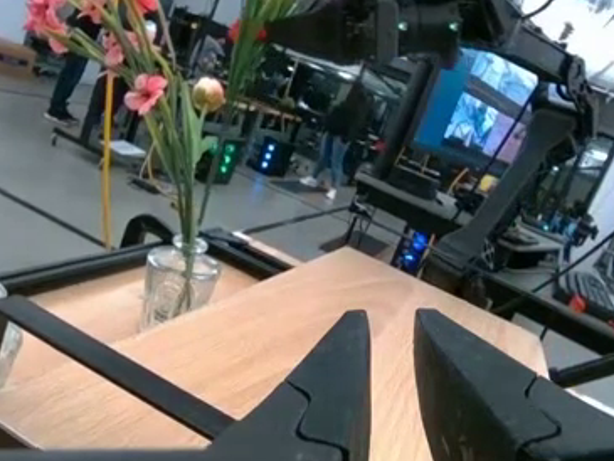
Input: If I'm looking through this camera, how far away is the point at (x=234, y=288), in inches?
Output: It's about 28.5 in away.
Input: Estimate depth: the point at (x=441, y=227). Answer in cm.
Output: Somewhere near 129.4 cm.
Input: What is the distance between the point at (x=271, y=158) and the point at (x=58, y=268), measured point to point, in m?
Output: Approximately 4.577 m.
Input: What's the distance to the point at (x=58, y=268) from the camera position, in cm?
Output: Maybe 57.3 cm.
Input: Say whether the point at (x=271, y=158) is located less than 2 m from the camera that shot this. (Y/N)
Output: N.
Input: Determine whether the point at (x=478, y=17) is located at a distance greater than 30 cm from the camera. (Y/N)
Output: Y.
